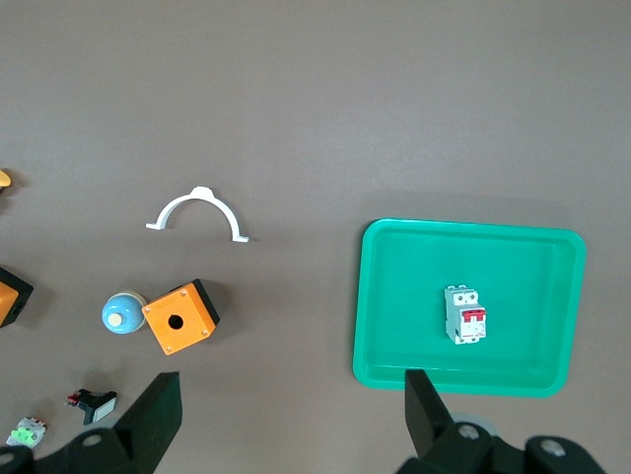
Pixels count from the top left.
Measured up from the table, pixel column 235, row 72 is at 0.0 inches.
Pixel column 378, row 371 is 0.7 inches above the table.
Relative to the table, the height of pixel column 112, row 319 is 1.7 inches.
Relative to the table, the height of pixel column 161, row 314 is 2.4 inches.
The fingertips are 16.5 inches off the table.
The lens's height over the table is 22.6 inches.
